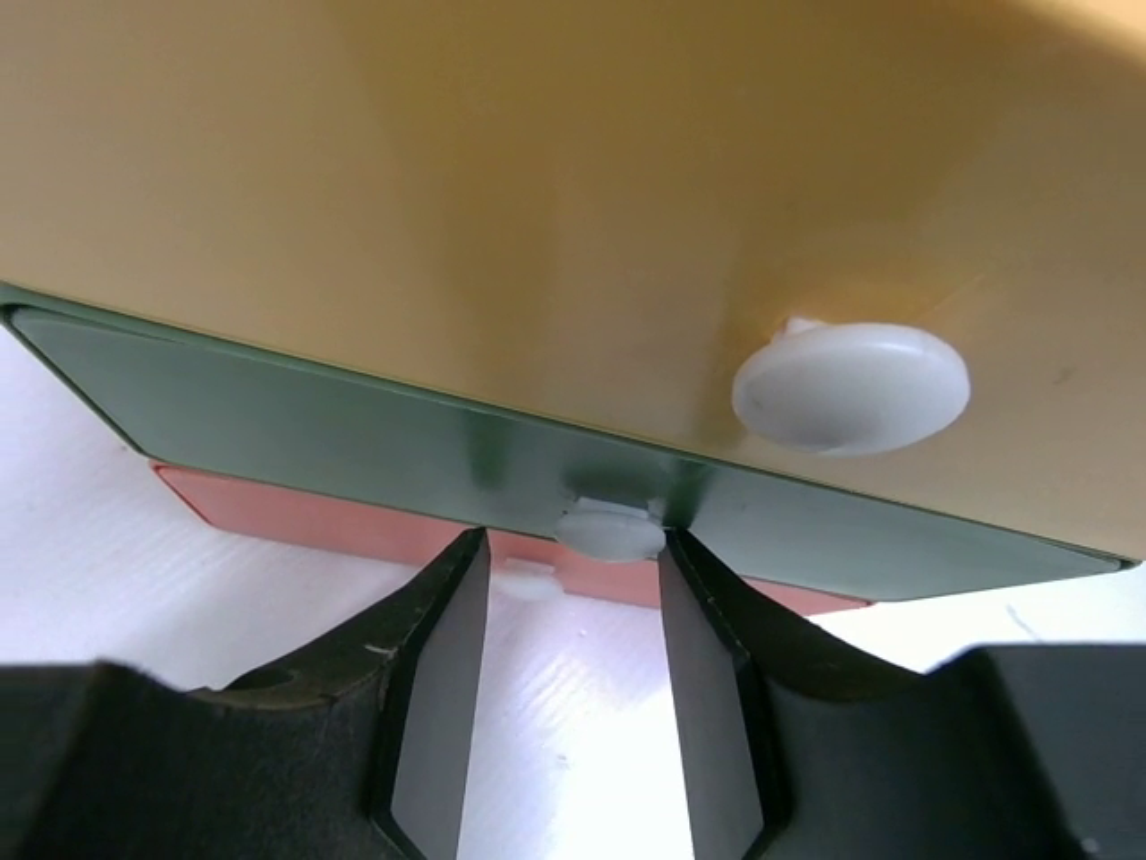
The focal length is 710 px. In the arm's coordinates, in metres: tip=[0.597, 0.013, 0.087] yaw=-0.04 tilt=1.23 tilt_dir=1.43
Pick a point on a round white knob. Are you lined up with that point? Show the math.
Round white knob: at (851, 384)
Spot straight below the gripper: (572, 545)
Error right in the image ≈ 0.003 m
Error up in the image ≈ -0.005 m, ignoring height (the point only appears above the landing spot because of the viewpoint)
Image right, in the arm's axes = (cos(yaw), sin(yaw)) = (cos(-0.04), sin(-0.04)) = (0.999, -0.040)
Image up, in the arm's axes = (-sin(yaw), cos(yaw)) = (0.040, 0.999)
Move = error right × image right + error up × image up = 0.003 × (0.999, -0.040) + (-0.005) × (0.040, 0.999) = (0.003, -0.005) m
Target = tip + move = (0.597, 0.013) + (0.003, -0.005) = (0.600, 0.008) m
Length of the move = √(0.003² + (-0.005)²) = 0.006 m
Lined up (within 0.02 m)? 0.006 < 0.02, so yes
